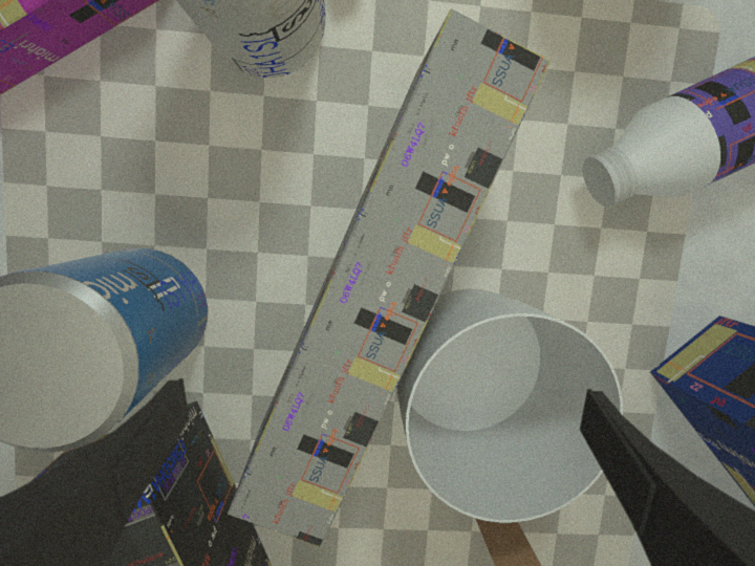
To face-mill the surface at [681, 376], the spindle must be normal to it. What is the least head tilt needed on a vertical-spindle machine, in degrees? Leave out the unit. 90
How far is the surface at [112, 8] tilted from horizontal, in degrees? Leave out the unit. 90
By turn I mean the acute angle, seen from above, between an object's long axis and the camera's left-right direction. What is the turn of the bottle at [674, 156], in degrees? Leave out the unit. 25
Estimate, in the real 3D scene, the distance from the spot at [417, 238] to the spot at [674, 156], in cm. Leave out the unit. 15.1
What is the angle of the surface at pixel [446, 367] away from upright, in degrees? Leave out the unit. 90
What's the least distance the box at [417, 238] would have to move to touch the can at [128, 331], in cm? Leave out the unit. 5.4
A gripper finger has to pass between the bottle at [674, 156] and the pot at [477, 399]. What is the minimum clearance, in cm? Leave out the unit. 7.1
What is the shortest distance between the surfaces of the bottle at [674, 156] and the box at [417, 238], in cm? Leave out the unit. 6.0
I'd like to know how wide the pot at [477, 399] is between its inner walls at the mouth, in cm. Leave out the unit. 10.0
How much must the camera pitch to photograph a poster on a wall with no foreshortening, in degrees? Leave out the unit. 80
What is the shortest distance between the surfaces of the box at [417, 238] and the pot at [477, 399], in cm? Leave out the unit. 0.7
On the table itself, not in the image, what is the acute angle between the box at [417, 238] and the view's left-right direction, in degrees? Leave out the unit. 66
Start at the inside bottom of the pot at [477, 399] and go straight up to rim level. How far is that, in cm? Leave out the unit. 8.6
